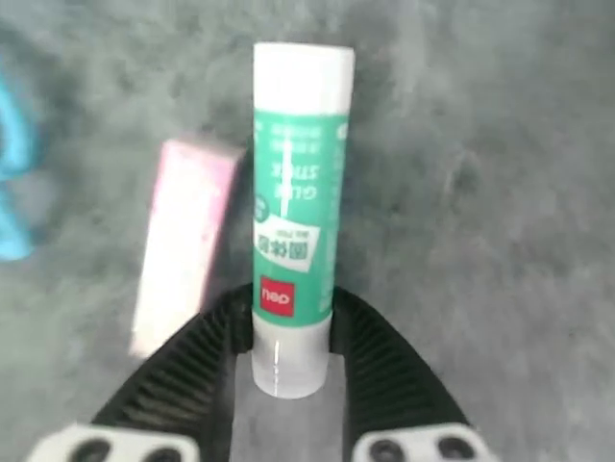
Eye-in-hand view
> Tell me how far into the scene the pink eraser at x=183, y=241 sits, measured from the camera. Measure in cm. Just the number.
10.9
> If you stretched a string from the pink eraser at x=183, y=241 straight to the surface at x=218, y=151, how long would it be? Measure in cm. Just the number.
2.4
> Tell me the distance from the viewpoint to the surface at x=16, y=94. Measure in cm. Just the number.
10.9
> Estimate how far from the lens the surface at x=479, y=161 is. Measure in cm. Just the number.
11.6
> Estimate how far from the lens the surface at x=238, y=212 is. Measure in cm. Just the number.
12.1
> Estimate the distance between the camera and the surface at x=113, y=425. Measure in cm. Just the number.
7.6
